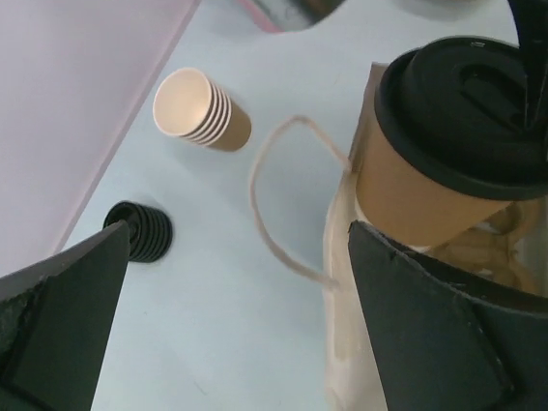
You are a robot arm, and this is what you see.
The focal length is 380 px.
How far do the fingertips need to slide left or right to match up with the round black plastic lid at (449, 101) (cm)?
Right 9.1 cm
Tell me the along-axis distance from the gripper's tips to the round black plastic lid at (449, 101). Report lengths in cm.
About 4.7 cm
